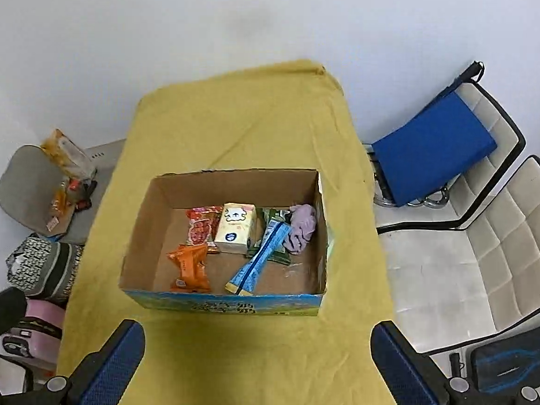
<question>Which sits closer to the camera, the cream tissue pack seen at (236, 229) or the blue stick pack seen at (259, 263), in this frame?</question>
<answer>The blue stick pack</answer>
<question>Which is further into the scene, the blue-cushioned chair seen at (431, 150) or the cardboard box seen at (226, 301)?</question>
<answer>The blue-cushioned chair</answer>
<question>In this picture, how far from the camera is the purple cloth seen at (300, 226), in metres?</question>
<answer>Around 0.53 metres</answer>
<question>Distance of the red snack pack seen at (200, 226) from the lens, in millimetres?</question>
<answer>Around 582 millimetres</answer>
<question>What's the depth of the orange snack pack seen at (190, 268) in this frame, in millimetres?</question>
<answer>Around 507 millimetres</answer>
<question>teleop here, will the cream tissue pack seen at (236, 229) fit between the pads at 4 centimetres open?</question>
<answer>No</answer>
